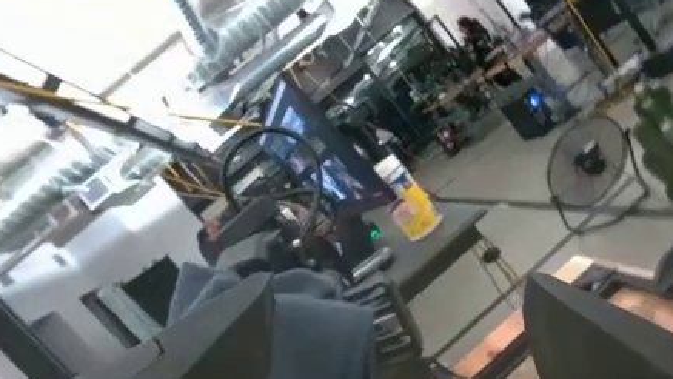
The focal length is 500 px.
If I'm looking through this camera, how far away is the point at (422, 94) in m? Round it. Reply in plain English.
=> In this image, the depth of the point at (422, 94) is roughly 5.9 m.
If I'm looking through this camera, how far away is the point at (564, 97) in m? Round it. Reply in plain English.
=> In this image, the depth of the point at (564, 97) is roughly 5.1 m.
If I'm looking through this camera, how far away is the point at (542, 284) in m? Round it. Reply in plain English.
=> In this image, the depth of the point at (542, 284) is roughly 0.1 m.
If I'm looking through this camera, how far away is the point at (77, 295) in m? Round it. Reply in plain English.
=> In this image, the depth of the point at (77, 295) is roughly 4.9 m.
